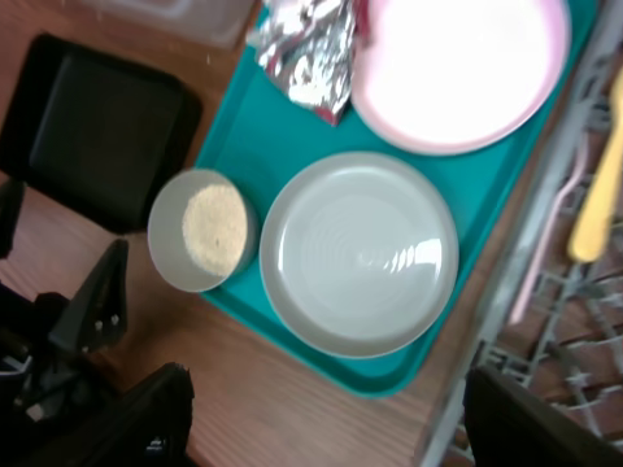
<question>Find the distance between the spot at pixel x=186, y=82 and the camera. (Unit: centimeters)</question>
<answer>Maybe 49.8 cm.</answer>
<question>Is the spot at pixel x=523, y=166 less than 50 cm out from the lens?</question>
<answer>yep</answer>
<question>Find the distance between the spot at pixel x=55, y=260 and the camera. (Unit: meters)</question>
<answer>I'd estimate 0.565 m.</answer>
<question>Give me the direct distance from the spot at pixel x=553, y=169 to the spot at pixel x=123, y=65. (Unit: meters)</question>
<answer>Just about 0.484 m.</answer>
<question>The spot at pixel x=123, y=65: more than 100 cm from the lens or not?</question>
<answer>nope</answer>
